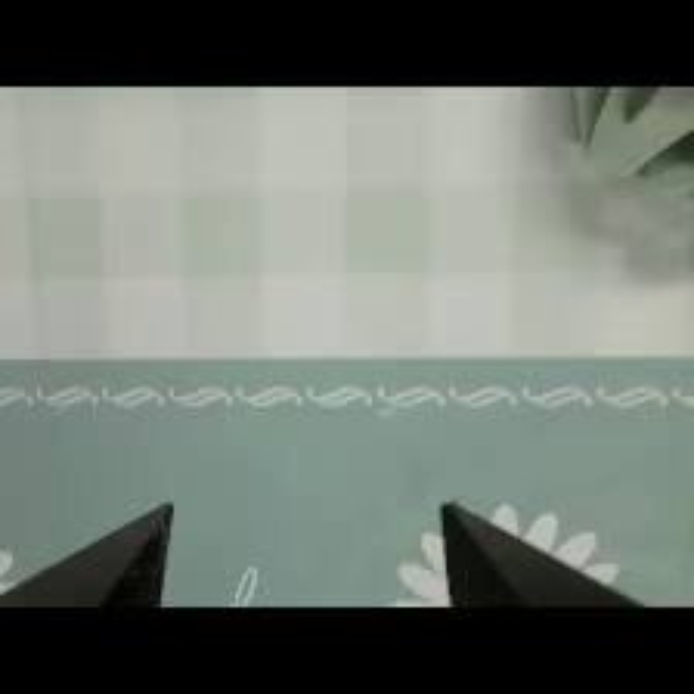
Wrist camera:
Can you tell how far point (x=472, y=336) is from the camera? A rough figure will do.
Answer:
353 millimeters
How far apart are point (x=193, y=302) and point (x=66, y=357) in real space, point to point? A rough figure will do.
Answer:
74 millimeters
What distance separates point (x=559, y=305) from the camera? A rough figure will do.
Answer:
347 millimeters
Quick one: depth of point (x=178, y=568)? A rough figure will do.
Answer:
383 millimeters
